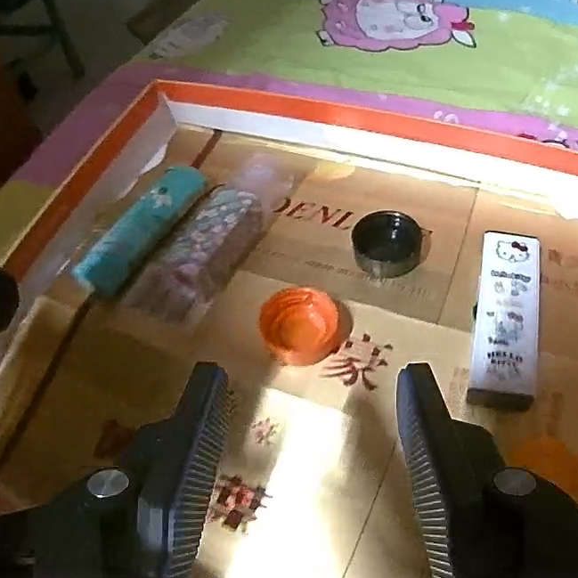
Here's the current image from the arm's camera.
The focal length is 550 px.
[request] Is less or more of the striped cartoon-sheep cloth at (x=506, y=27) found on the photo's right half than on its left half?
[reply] more
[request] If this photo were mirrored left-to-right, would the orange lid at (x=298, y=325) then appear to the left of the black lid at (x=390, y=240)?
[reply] no
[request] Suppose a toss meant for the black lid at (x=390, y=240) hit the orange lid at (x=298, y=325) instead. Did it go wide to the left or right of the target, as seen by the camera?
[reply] left
